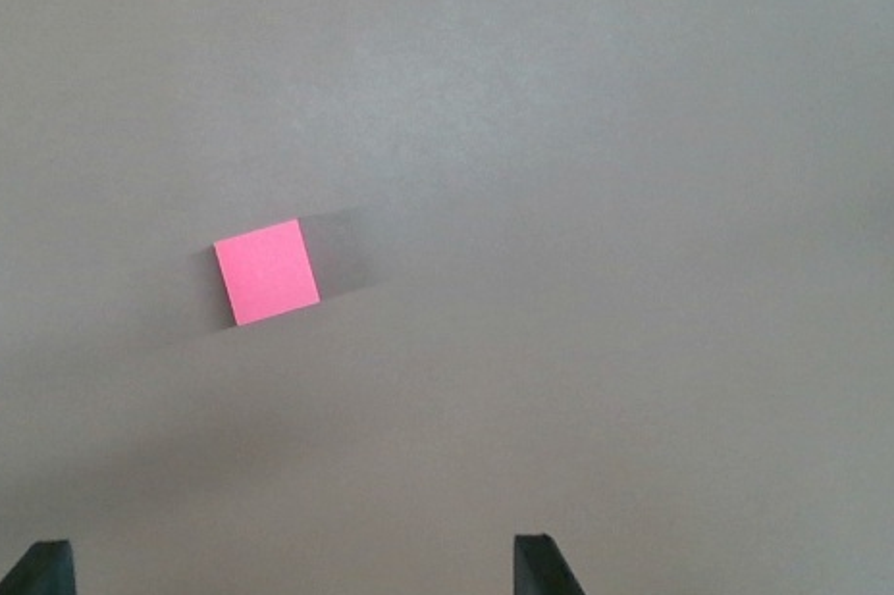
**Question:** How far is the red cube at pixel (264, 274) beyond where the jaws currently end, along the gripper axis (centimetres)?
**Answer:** That'd be 35.0 cm.

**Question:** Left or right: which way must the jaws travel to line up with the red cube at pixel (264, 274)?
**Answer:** Pretty sure it's left.

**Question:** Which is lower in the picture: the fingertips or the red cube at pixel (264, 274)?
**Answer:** The fingertips are lower in the picture.

